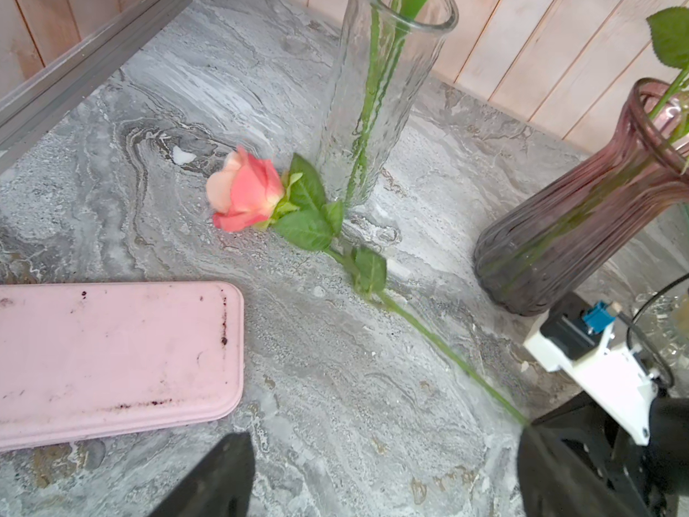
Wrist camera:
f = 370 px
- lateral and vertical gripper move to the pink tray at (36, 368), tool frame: 0.21 m left, then 0.08 m down
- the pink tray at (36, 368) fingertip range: 0.24 m
